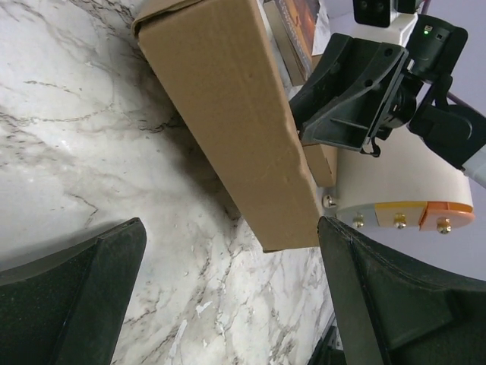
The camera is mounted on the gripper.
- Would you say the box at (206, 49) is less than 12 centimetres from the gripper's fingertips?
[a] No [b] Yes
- [b]
